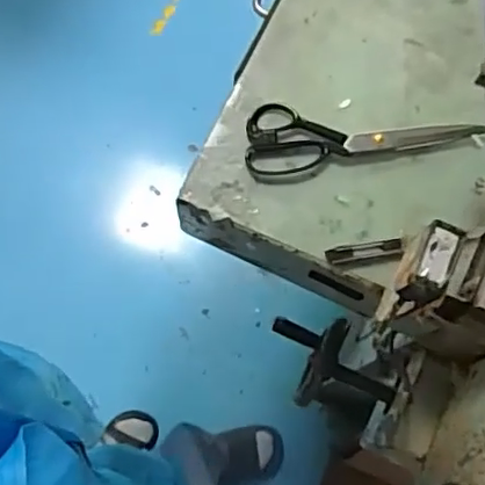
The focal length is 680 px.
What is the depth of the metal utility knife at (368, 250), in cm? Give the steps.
Edge pixels: (325, 258), (403, 247)
Real size across the line of sight ~ 7.6 cm
Size in pixels = sqrt((403 - 325)**2 + (258 - 247)**2) = 79 px
Depth = focal length * real size / size in pixels = 680 * 7.6 / 79 = 65.4 cm
